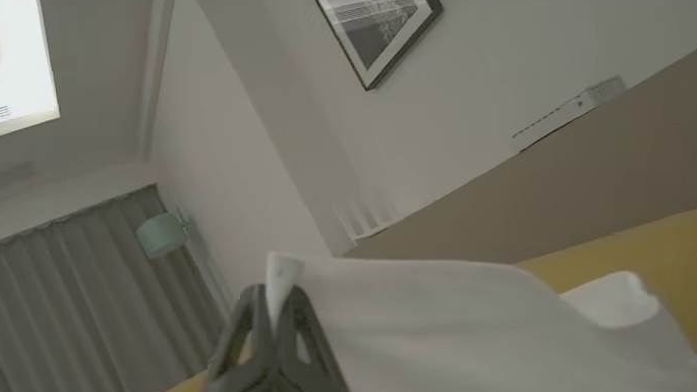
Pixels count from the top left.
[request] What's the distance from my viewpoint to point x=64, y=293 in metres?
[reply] Roughly 3.07m.
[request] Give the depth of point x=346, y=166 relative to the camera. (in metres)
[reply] Depth: 2.05m.
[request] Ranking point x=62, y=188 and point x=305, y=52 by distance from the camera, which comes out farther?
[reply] point x=62, y=188
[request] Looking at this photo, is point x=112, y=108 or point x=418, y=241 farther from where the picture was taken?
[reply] Point x=112, y=108 is further.
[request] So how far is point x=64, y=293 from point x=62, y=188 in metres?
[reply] ~0.74m
